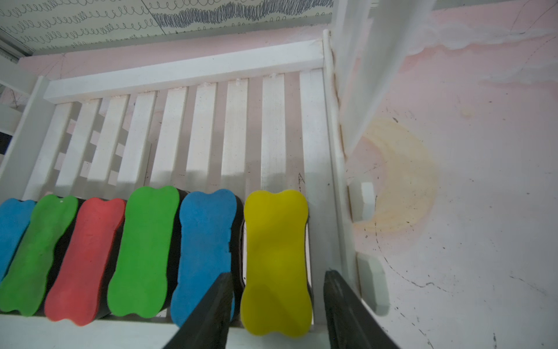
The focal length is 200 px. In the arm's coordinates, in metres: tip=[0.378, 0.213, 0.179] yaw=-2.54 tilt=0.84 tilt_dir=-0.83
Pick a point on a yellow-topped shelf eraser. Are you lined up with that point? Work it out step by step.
Yellow-topped shelf eraser: at (275, 263)
Going straight down, the gripper lands at: (279, 279)
Gap right in the picture ≈ -0.002 m
Gap up in the picture ≈ 0.008 m
Picture right, in the arm's axes = (cos(yaw), sin(yaw)) = (cos(-2.54), sin(-2.54)) = (-0.824, -0.566)
Picture up, in the arm's axes = (-sin(yaw), cos(yaw)) = (0.566, -0.824)
Move = gap right × picture right + gap up × picture up = -0.002 × (-0.824, -0.566) + 0.008 × (0.566, -0.824) = (0.006, -0.005) m
Target = tip + move = (0.378, 0.213) + (0.006, -0.005) = (0.384, 0.208) m
Length of the move = √(0.006² + (-0.005)²) = 0.008 m
Lined up (within 0.02 m)? 0.008 < 0.02, so yes
